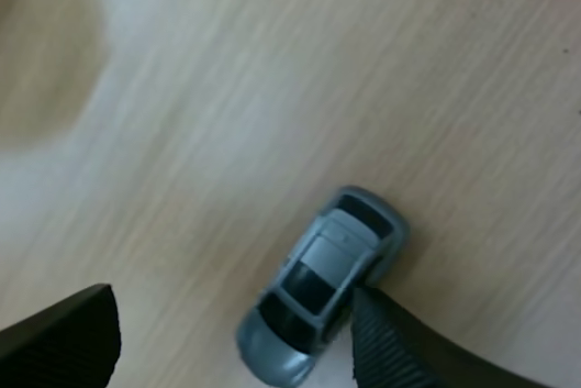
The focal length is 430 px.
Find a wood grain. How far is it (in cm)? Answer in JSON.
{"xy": [423, 51], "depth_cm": 12.8}
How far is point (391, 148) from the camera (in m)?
0.130
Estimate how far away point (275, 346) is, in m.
0.123
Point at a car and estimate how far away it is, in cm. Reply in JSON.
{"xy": [323, 287], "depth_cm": 11.4}
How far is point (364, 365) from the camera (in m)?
0.103
